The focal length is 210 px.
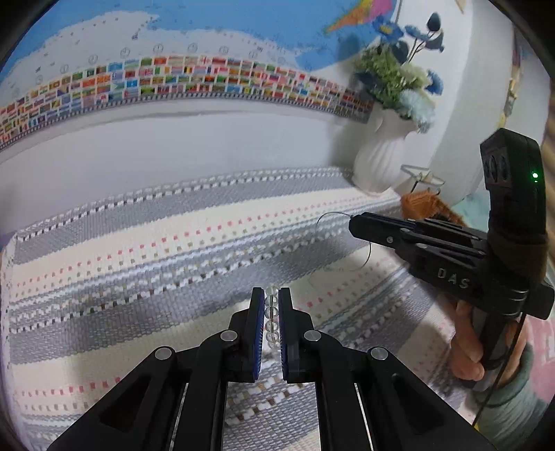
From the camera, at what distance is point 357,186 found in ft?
1.311

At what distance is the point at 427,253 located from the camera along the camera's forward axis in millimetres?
99

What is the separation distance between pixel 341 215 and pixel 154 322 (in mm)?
283

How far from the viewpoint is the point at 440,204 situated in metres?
0.331

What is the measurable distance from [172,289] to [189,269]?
0.027 metres

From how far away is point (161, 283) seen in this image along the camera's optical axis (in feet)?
0.565

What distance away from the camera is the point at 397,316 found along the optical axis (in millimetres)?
196

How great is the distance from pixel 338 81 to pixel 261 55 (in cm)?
15.5

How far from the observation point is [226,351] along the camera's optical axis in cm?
7.3

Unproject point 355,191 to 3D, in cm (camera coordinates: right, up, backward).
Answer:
(16.0, 8.8, -38.7)

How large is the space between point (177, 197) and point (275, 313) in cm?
19.7

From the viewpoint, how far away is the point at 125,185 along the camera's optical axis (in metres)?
0.238

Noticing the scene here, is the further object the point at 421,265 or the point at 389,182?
the point at 389,182

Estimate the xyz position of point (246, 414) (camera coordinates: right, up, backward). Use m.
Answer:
(-0.019, -0.124, -0.111)

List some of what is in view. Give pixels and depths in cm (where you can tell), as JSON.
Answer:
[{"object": "thin wire", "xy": [332, 222]}, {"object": "woven cloth", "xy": [138, 243], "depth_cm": 19.3}]

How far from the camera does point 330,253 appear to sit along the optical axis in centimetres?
24.9

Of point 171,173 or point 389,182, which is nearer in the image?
point 171,173

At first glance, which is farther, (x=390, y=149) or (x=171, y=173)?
(x=390, y=149)
